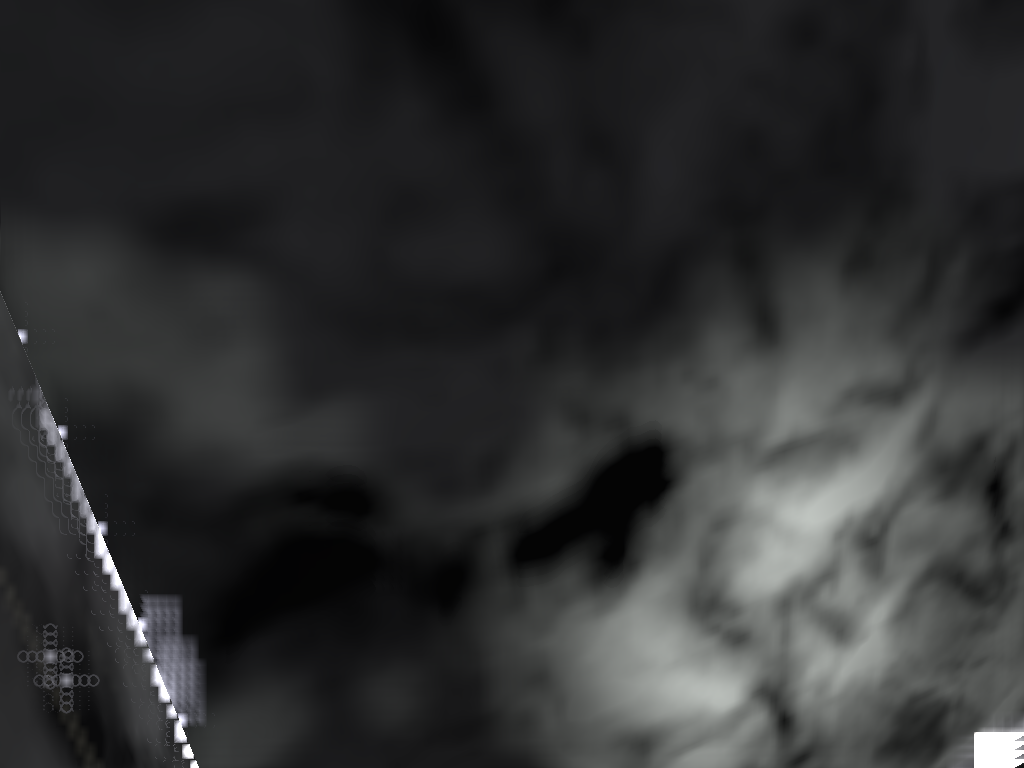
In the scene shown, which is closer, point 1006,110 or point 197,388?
point 197,388

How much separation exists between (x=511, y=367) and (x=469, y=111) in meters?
0.041

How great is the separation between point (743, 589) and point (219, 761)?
0.110 meters

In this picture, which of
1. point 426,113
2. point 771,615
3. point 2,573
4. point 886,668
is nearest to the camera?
point 2,573

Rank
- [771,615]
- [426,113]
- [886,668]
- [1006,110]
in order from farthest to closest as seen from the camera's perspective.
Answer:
[886,668]
[771,615]
[1006,110]
[426,113]

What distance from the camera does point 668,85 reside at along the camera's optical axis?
0.364 feet

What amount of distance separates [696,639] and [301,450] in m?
0.099

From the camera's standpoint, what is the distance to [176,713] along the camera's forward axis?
0.114 metres

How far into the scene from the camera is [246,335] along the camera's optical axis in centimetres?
10.2

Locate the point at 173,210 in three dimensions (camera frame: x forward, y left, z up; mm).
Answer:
(93, 45, 23)

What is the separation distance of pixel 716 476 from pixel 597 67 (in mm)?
81

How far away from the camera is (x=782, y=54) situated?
0.380 feet

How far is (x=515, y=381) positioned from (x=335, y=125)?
0.049 metres

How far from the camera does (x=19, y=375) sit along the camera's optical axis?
0.086m

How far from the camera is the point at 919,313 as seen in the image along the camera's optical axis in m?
0.146

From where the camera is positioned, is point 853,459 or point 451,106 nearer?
point 451,106

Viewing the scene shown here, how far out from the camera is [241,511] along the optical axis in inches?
4.34

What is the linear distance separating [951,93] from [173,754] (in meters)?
0.174

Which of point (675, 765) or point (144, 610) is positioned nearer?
point (144, 610)

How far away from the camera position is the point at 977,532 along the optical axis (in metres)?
0.179

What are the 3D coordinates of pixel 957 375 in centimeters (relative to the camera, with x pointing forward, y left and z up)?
(15.7, -9.9, 0.2)

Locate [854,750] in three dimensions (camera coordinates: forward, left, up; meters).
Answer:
(0.193, -0.094, -0.101)

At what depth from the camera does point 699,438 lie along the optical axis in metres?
0.137
